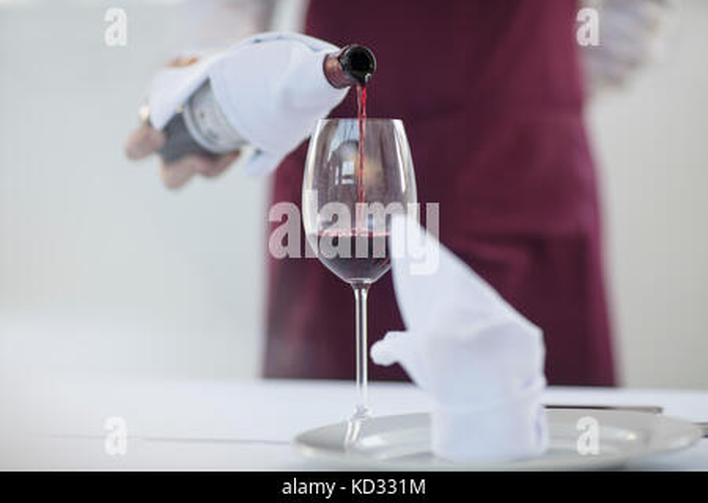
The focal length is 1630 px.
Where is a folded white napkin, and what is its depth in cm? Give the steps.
Location: (466, 354)
Edges: (397, 216), (516, 458)
Size in the image = √((516 - 397)² + (458 - 216)²) = 270 px
Real size ≈ 16.2 cm
Distance = focal length × real size / size in the image = 1630 × 16.2 / 270 = 97.8 cm
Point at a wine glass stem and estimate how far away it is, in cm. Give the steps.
Location: (362, 351)
Edges: (361, 283), (362, 417)
Size in the image = √((362 - 361)² + (417 - 283)²) = 134 px
Real size ≈ 10.1 cm
Distance = focal length × real size / size in the image = 1630 × 10.1 / 134 = 122.9 cm
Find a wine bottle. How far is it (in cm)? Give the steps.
Location: (216, 126)
Edges: (159, 153), (373, 57)
Size in the image = √((373 - 159)² + (153 - 57)²) = 235 px
Real size ≈ 19.2 cm
Distance = focal length × real size / size in the image = 1630 × 19.2 / 235 = 133.2 cm
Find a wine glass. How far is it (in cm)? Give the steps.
Location: (356, 208)
Edges: (356, 120), (356, 415)
Size in the image = 415 - 120 = 295 px
Real size ≈ 21.5 cm
Distance = focal length × real size / size in the image = 1630 × 21.5 / 295 = 118.8 cm
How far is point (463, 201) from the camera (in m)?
1.987
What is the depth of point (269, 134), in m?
1.309
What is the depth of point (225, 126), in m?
1.315
